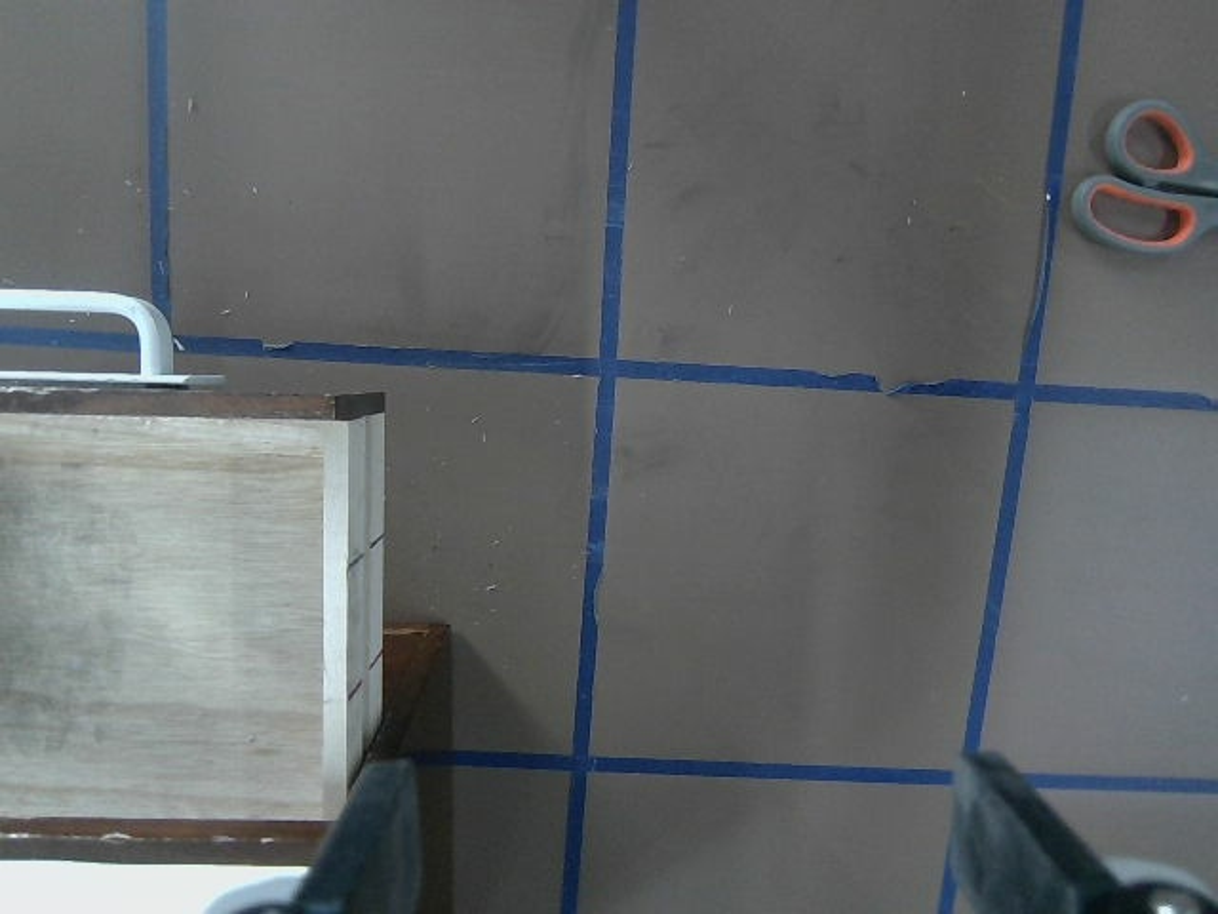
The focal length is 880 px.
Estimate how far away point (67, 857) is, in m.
0.293
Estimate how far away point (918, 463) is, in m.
0.506
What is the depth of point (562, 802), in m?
0.538
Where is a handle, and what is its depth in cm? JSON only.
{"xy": [1148, 109], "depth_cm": 47.2}
